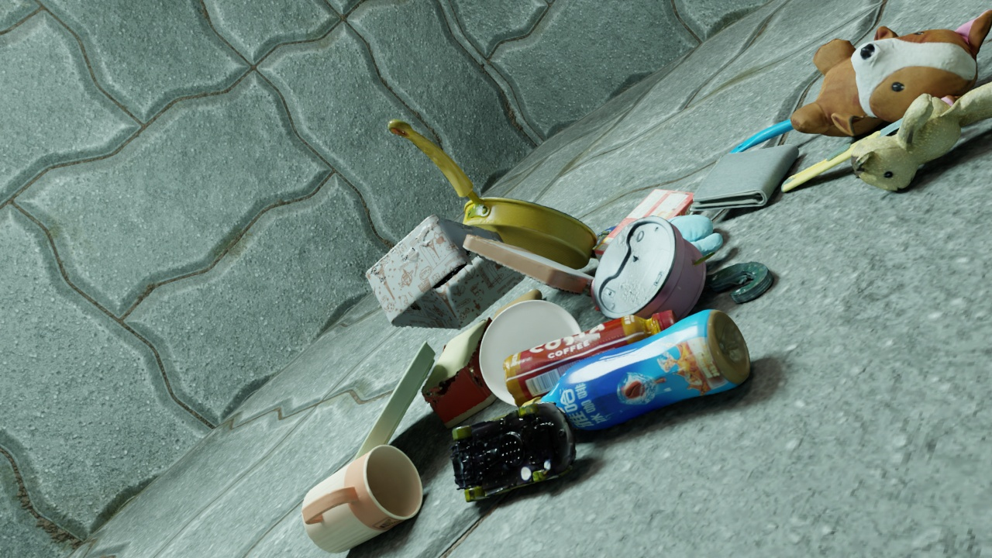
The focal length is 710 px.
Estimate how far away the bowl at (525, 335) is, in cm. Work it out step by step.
Edges: (561, 306), (488, 388)
Real size ≈ 12.1 cm
Size in the image = √((561 − 488)² + (388 − 306)²) = 110 px
Depth = focal length × real size / size in the image = 710 × 12.1 / 110 = 78.1 cm
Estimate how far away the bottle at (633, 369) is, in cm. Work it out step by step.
Edges: (542, 401), (734, 322)
Real size ≈ 18.1 cm
Size in the image = √((734 − 542)² + (401 − 322)²) = 208 px
Depth = focal length × real size / size in the image = 710 × 18.1 / 208 = 61.8 cm
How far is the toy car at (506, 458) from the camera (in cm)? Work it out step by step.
Edges: (452, 467), (573, 430)
Real size ≈ 11.5 cm
Size in the image = √((573 − 452)² + (467 − 430)²) = 127 px
Depth = focal length × real size / size in the image = 710 × 11.5 / 127 = 64.3 cm
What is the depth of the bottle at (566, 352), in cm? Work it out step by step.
Edges: (506, 384), (672, 311)
Real size ≈ 17.7 cm
Size in the image = √((672 − 506)² + (384 − 311)²) = 181 px
Depth = focal length × real size / size in the image = 710 × 17.7 / 181 = 69.4 cm
